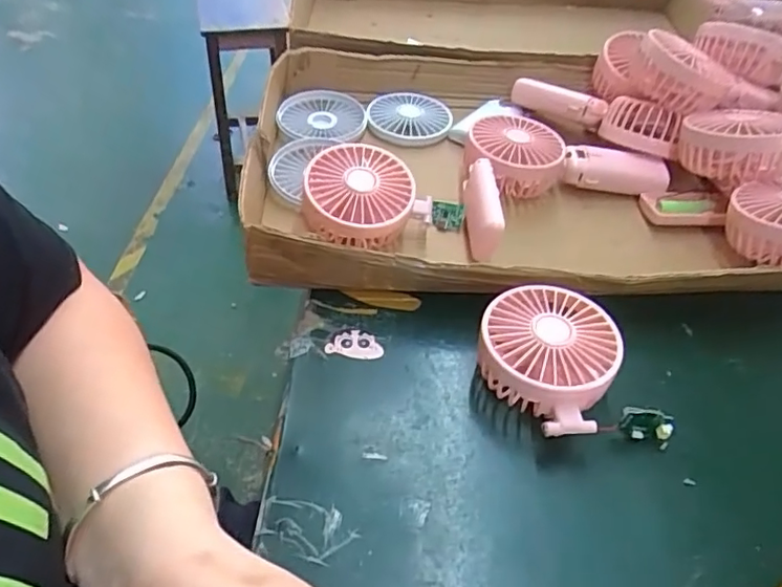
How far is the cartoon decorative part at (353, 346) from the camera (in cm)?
43.1
